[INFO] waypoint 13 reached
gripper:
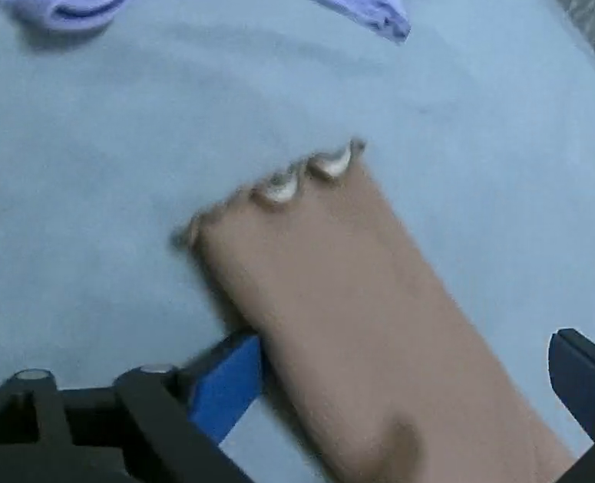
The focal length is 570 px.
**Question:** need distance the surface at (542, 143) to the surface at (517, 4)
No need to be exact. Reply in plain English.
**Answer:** It's about 40 cm.

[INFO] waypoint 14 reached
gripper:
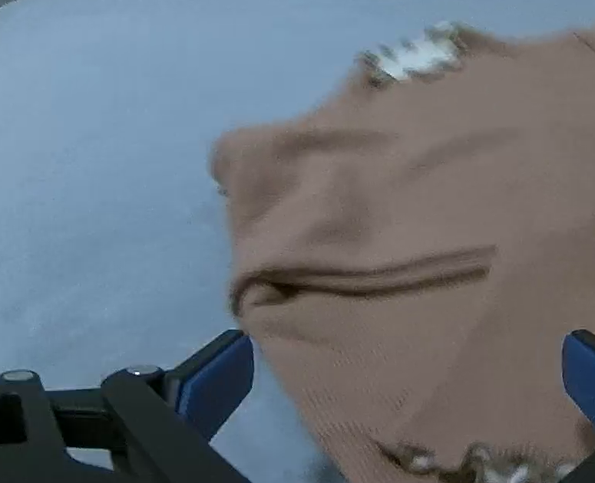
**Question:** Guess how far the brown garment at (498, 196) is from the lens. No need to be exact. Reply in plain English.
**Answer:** Somewhere near 26 cm.

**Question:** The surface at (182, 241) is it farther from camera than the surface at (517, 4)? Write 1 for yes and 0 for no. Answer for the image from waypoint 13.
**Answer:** 0

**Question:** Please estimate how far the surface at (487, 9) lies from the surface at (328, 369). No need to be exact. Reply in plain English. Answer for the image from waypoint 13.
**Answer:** About 55 cm apart.

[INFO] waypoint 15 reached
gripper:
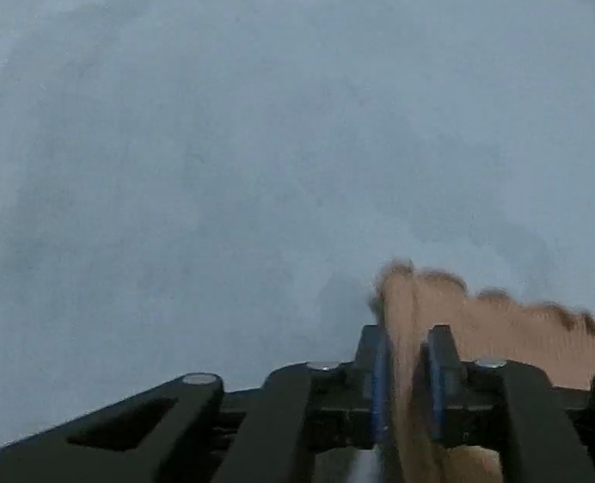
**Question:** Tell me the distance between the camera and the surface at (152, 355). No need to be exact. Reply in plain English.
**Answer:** Maybe 16 cm.

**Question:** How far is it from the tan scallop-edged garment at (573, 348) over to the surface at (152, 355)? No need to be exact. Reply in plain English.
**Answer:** Roughly 14 cm.

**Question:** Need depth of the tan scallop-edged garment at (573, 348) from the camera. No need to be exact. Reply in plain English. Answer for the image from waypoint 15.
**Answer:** I'd estimate 19 cm.

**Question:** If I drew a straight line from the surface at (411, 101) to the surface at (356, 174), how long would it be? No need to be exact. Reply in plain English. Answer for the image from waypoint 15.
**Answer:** Somewhere around 7 cm.

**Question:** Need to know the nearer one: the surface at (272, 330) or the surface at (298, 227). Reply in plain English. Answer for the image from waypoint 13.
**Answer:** The surface at (272, 330) sits closer.

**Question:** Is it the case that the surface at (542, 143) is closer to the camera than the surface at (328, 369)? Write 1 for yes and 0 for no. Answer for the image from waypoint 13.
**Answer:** 0

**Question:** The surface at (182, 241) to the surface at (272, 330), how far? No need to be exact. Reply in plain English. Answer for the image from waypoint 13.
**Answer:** That's roughly 4 cm.

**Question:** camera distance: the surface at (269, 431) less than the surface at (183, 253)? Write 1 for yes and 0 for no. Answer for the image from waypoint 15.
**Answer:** 1

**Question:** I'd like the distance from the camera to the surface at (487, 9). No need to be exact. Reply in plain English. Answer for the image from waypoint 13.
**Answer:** The camera is 58 cm from the surface at (487, 9).

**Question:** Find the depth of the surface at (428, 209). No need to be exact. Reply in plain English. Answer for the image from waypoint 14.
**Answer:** About 27 cm.

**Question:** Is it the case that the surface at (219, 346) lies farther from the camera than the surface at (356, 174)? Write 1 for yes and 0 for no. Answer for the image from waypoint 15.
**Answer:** 0

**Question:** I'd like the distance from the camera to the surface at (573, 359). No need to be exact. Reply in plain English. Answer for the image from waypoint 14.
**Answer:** It's about 12 cm away.

